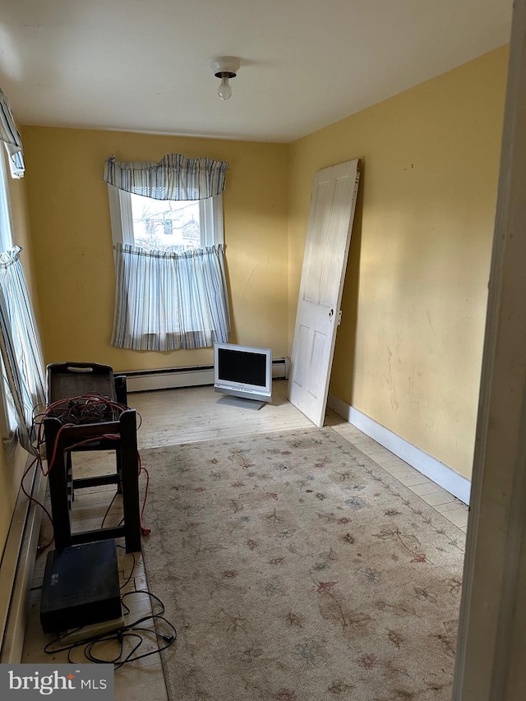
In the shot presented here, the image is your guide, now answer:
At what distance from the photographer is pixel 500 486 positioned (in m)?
0.63

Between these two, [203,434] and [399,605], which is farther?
[203,434]

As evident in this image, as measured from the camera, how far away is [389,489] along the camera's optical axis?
2879 millimetres

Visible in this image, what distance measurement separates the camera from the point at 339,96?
10.2 feet

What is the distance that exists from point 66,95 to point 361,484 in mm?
3055

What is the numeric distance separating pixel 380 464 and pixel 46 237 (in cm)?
328

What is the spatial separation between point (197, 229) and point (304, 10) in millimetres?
2784

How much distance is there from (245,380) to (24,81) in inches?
106

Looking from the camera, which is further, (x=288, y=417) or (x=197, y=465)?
(x=288, y=417)

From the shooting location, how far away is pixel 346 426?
3.86 m

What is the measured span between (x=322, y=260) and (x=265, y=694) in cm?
306

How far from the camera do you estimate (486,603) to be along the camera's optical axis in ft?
2.17

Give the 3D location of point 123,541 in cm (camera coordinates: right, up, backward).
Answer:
(-69, -94, -240)

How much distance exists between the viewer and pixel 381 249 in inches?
133

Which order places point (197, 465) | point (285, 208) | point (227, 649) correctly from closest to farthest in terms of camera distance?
1. point (227, 649)
2. point (197, 465)
3. point (285, 208)

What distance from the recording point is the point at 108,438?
225 cm

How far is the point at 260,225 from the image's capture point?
4.79 metres

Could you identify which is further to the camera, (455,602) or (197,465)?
(197,465)

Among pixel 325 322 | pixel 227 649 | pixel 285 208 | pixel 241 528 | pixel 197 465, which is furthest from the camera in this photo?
pixel 285 208

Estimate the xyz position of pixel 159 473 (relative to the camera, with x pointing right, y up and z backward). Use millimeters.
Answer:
(-650, -776, -3066)

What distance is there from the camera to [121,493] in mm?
2830

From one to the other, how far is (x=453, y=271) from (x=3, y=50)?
8.28 ft

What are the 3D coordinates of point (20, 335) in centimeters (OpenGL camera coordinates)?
(-136, 8, -272)
